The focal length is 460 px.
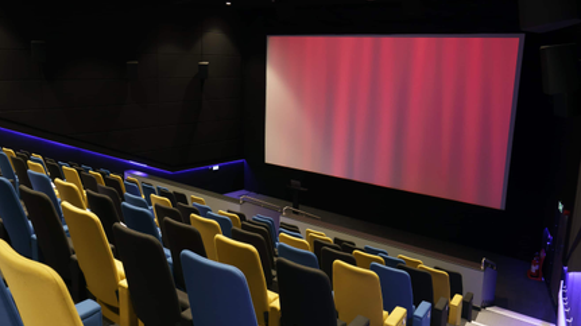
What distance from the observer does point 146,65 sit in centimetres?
1036

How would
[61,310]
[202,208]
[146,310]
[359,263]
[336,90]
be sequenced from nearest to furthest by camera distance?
[61,310]
[146,310]
[359,263]
[202,208]
[336,90]

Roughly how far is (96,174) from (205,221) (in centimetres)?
355

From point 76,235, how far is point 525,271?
7.66 meters

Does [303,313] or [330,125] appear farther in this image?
[330,125]

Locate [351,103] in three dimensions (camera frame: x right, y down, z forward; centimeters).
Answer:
(132, -130, 1015)

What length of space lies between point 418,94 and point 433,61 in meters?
0.68

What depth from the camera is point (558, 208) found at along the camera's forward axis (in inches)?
270

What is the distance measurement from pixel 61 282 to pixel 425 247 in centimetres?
845

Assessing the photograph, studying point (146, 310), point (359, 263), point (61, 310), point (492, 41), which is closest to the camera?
point (61, 310)

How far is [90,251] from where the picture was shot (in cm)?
231

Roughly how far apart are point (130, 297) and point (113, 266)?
18cm

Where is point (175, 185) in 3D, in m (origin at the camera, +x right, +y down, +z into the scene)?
(-1.97, 0.39, 7.89)

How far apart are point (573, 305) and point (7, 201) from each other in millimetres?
4261

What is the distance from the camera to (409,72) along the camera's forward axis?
920 cm

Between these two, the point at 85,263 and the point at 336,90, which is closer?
the point at 85,263

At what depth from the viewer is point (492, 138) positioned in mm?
8346

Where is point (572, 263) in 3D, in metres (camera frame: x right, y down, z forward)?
(2.93, 1.05, 4.83)

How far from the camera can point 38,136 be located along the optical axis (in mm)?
8951

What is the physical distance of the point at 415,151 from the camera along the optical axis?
9282 millimetres

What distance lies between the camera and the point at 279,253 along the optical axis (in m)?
3.42

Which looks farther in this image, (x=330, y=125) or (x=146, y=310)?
(x=330, y=125)

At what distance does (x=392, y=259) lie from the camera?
15.7 ft
